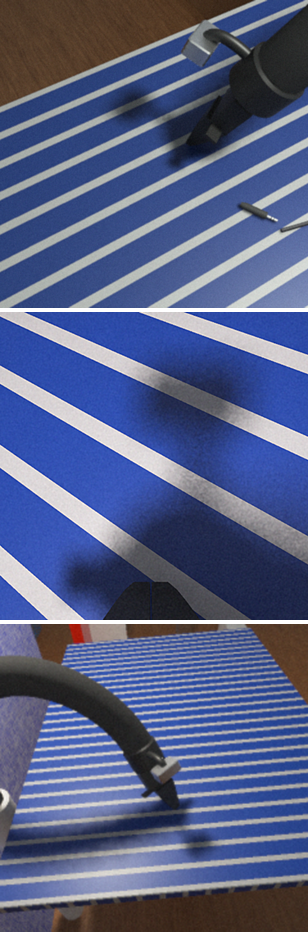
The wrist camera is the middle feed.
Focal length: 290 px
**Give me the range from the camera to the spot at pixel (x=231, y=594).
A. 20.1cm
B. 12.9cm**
B. 12.9cm

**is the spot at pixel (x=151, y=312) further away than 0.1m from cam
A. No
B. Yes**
B. Yes

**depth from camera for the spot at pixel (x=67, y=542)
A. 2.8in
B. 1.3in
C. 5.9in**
C. 5.9in

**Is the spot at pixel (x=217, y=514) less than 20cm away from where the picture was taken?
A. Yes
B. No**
A. Yes

